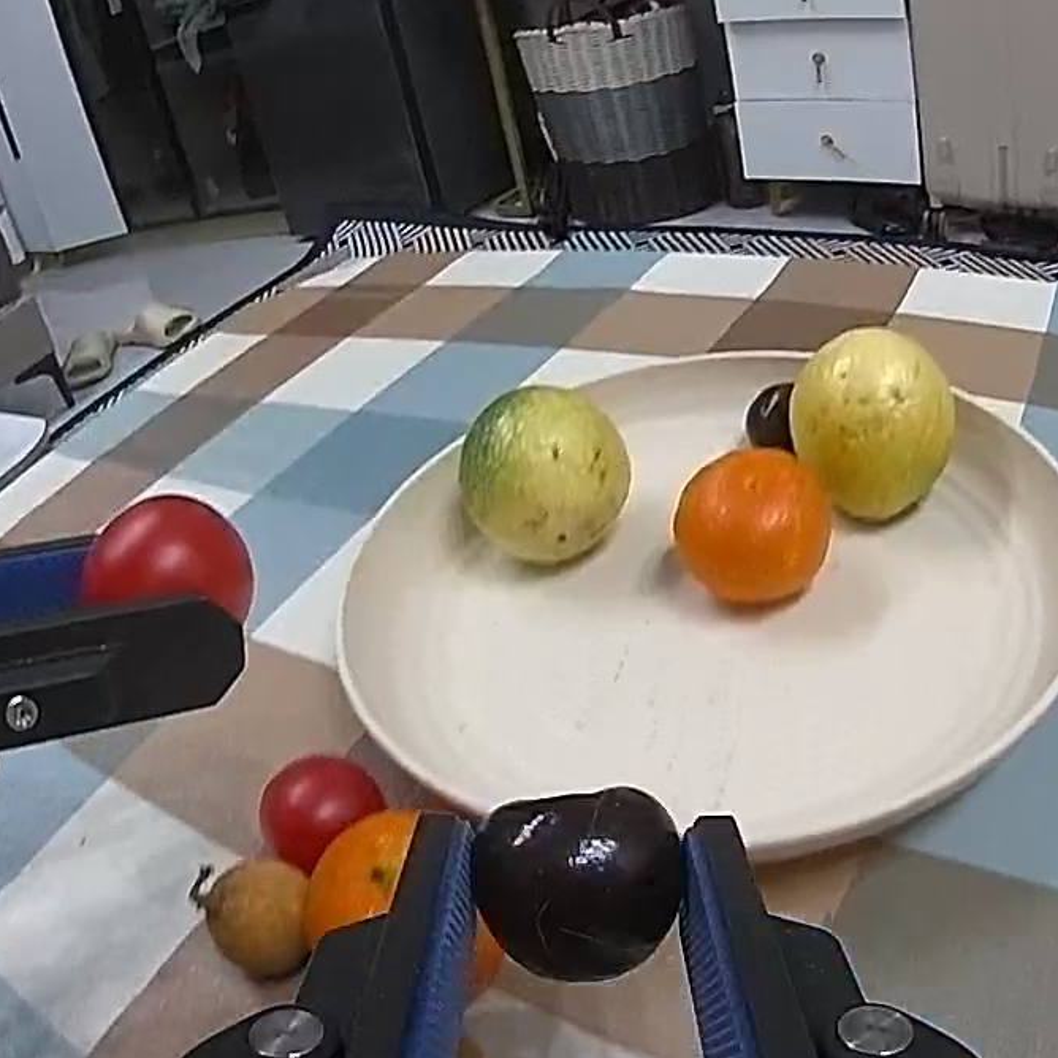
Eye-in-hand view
A gripper starting at the camera moves straight at a fixed speed. Which of the red fruit near (171, 542) or the speckled green fruit near (540, 464) takes less time to reach?
(A) the red fruit
(B) the speckled green fruit
-> (A) the red fruit
Turn the photo upside down with a half-turn. Is the red fruit near (171, 542) then to the right or left of the green-yellow fruit near (875, 414)?
(A) left
(B) right
-> (B) right
Does dragging the red fruit near (171, 542) leftward take it away from the middle of the image?
(A) yes
(B) no
-> (A) yes
If an ultrasonic sensor beside the lens pinged both, which echo would return last: the red fruit near (171, 542) or the speckled green fruit near (540, 464)?
(A) the red fruit
(B) the speckled green fruit
-> (B) the speckled green fruit
Suppose the speckled green fruit near (540, 464) slid a tiny bit left within the picture. Would its on-screen distance from the green-yellow fruit near (875, 414) grow?
(A) yes
(B) no
-> (A) yes
